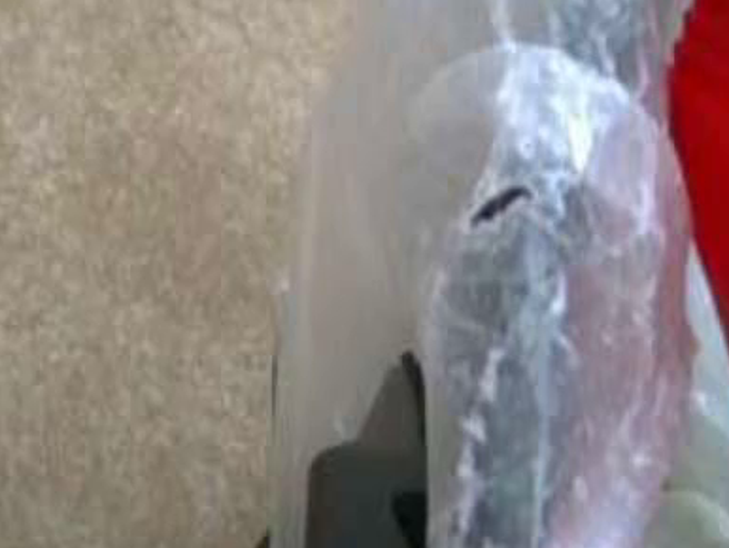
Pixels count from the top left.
the spot at (91, 547) camera range: 366 millimeters
real distance the spot at (142, 286) to the spot at (106, 167): 59 millimeters
measured depth of the spot at (17, 543): 361 millimeters
